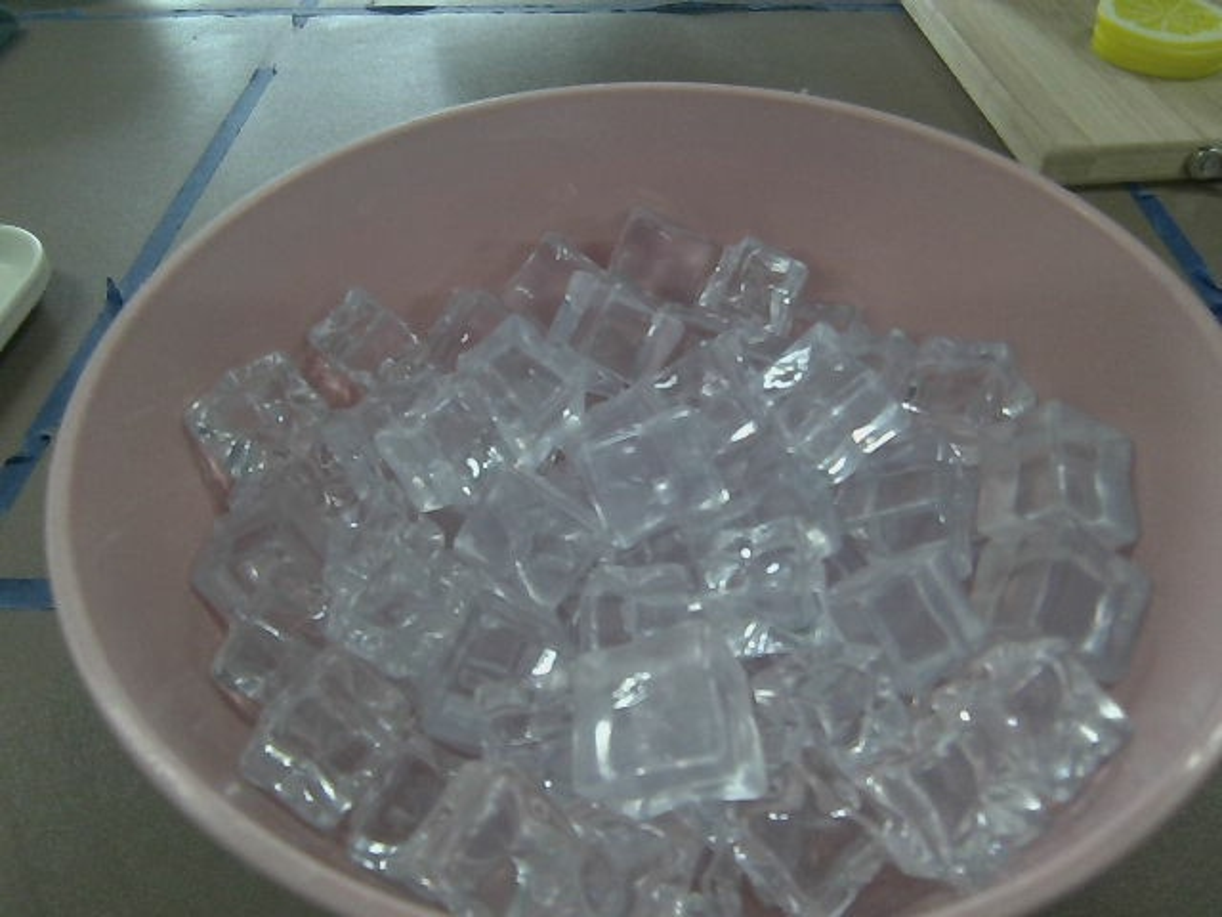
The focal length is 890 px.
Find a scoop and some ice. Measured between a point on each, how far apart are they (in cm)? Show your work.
Scoop: pixel (23, 258), depth ≈ 33.1 cm
Ice: pixel (646, 759), depth ≈ 13.9 cm
Difference across the image ≈ 25.7 cm
Depth difference = 33.1 − 13.9 = 19.2 cm
Straight-line distance = √(difference across the image² + depth difference²) = √(25.7² + 19.2²) = 32.1 cm
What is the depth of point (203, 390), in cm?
18.0
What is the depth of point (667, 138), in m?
0.229
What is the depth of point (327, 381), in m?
0.204
